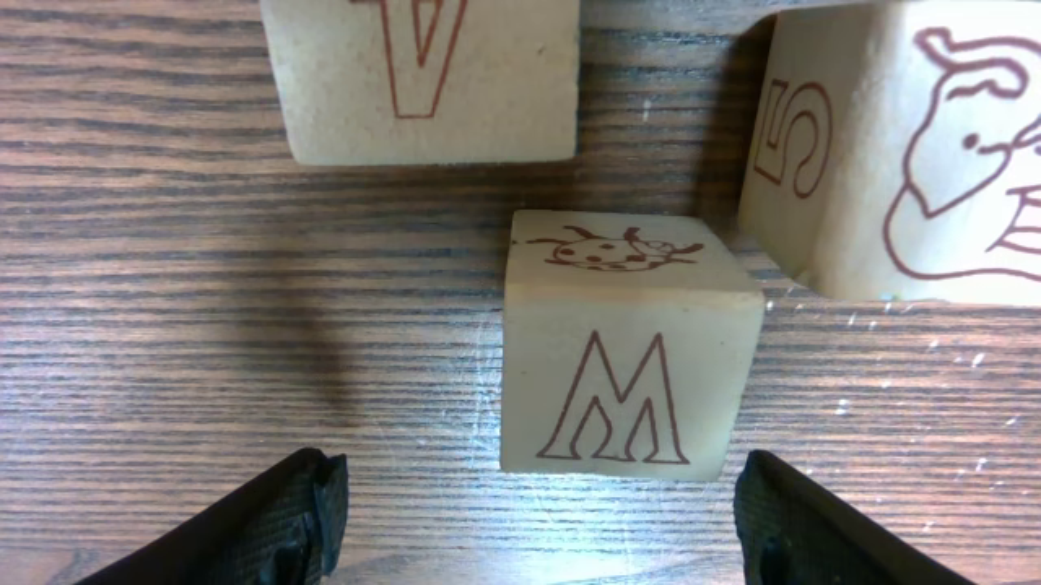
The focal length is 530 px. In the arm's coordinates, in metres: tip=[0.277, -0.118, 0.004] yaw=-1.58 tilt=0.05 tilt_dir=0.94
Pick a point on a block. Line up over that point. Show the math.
Block: pixel (635, 316)
Going straight down, the gripper lands at: (521, 429)
Offset right in the image ~ 0.015 m
Offset up in the image ~ 0.042 m
Image right, in the arm's axes = (cos(yaw), sin(yaw)) = (cos(-1.58), sin(-1.58)) = (-0.009, -1.000)
Image up, in the arm's axes = (-sin(yaw), cos(yaw)) = (1.000, -0.009)
Move = offset right * image right + offset up * image up = 0.015 * (-0.009, -1.000) + 0.042 * (1.000, -0.009) = (0.042, -0.015) m
Target = tip + move = (0.277, -0.118) + (0.042, -0.015) = (0.319, -0.133) m
Length of the move = sqrt(0.042**2 + (-0.015)**2) = 0.045 m
Lined up already (within 0.02 m)? 0.045 >= 0.02, so no
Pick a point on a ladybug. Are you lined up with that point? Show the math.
Ladybug: pixel (627, 254)
Going straight down, the gripper lands at: (521, 429)
Offset right in the image ~ 0.015 m
Offset up in the image ~ 0.045 m
Image right, in the arm's axes = (cos(yaw), sin(yaw)) = (cos(-1.58), sin(-1.58)) = (-0.009, -1.000)
Image up, in the arm's axes = (-sin(yaw), cos(yaw)) = (1.000, -0.009)
Move = offset right * image right + offset up * image up = 0.015 * (-0.009, -1.000) + 0.045 * (1.000, -0.009) = (0.045, -0.015) m
Target = tip + move = (0.277, -0.118) + (0.045, -0.015) = (0.322, -0.133) m
Length of the move = sqrt(0.045**2 + (-0.015)**2) = 0.047 m
Lined up (within 0.02 m)? 0.047 >= 0.02, so no
